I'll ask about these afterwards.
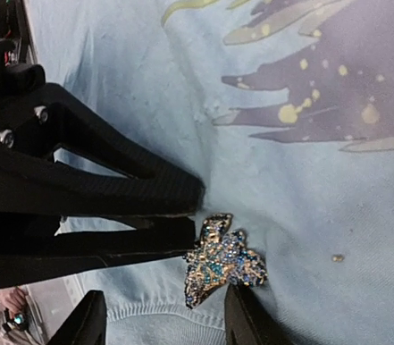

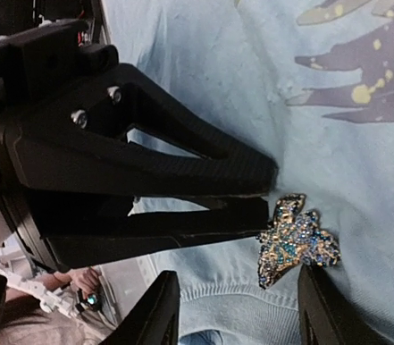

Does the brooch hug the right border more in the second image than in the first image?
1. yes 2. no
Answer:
1
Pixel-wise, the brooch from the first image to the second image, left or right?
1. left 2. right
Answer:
2
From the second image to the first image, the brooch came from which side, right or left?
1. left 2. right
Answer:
2
